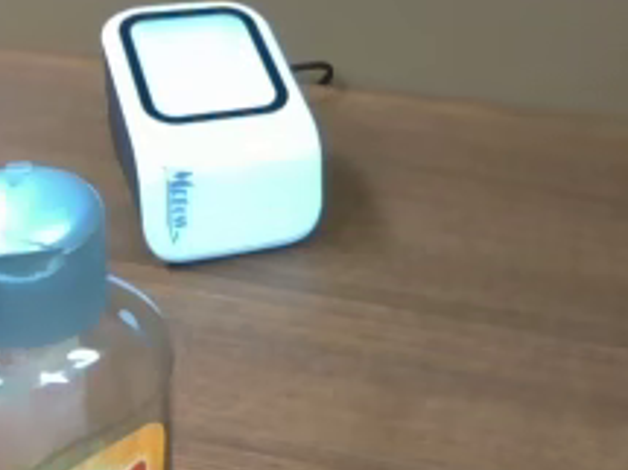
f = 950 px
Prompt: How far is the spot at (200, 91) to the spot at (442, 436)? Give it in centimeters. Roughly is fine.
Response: 20 centimeters

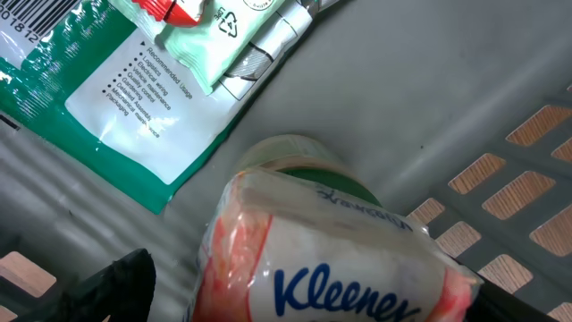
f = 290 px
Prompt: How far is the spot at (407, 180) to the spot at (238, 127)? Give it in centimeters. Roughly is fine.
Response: 10 centimeters

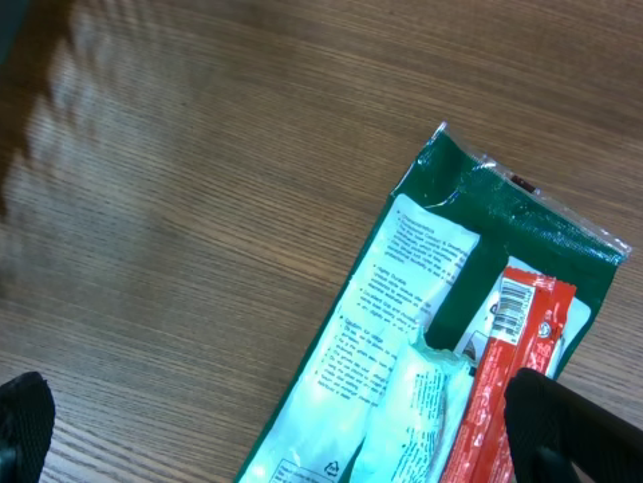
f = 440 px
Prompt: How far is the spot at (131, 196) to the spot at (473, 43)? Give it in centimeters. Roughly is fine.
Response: 23 centimeters

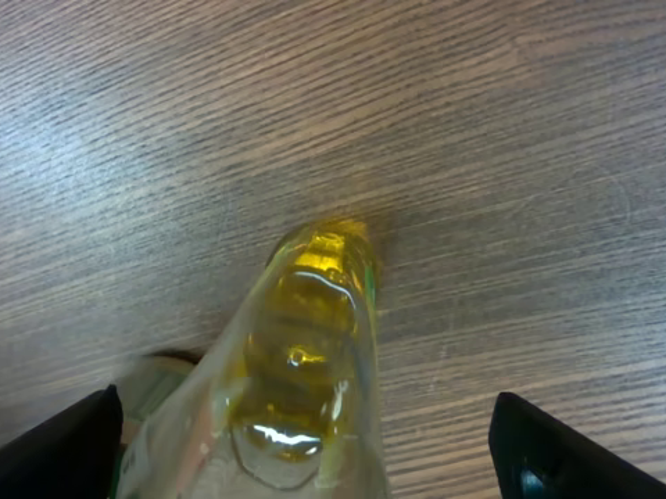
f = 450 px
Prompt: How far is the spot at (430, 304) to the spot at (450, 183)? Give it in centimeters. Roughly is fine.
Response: 5 centimeters

